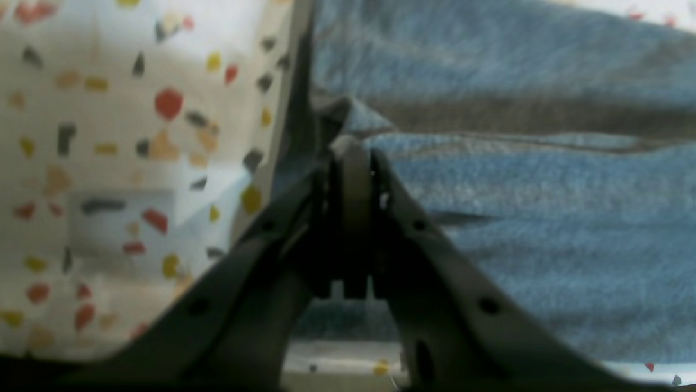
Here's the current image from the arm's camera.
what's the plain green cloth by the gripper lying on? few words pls cloth is blue, on a speckled surface
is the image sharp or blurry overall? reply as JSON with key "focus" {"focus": "blurry"}
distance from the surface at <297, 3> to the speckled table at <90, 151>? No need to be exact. 12 centimeters
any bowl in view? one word No
